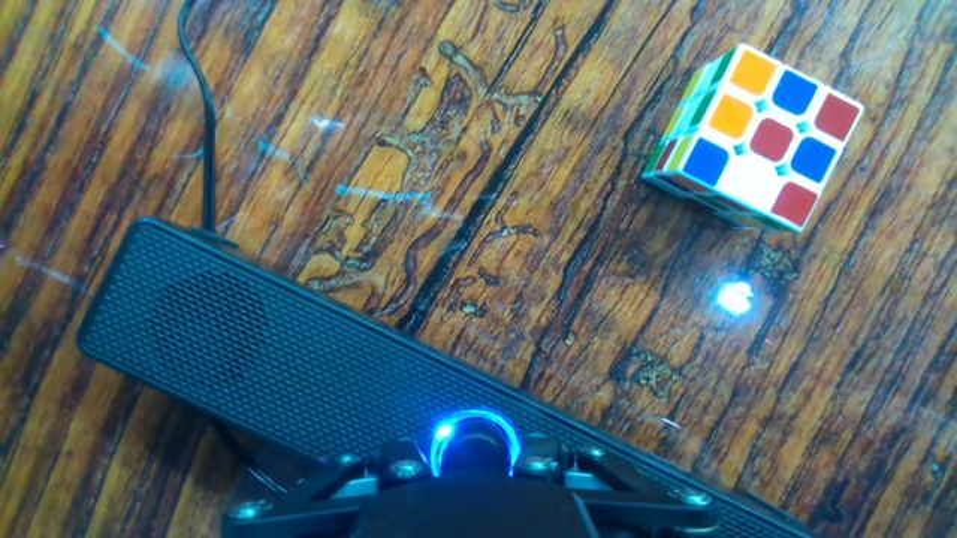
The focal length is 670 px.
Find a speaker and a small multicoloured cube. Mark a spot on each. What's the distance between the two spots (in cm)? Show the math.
Speaker: at (211, 328), depth ≈ 25.9 cm
Small multicoloured cube: at (763, 124), depth ≈ 26.3 cm
Gap across the image ≈ 22.6 cm
Depth gap = 26.3 - 25.9 = 0.4 cm
Distance = sqrt(gap across the image^2 + depth gap^2) = sqrt(22.6^2 + 0.4^2) = 22.6 cm
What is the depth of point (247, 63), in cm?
31.3
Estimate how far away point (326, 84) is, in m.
0.314
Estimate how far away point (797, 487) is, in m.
0.333
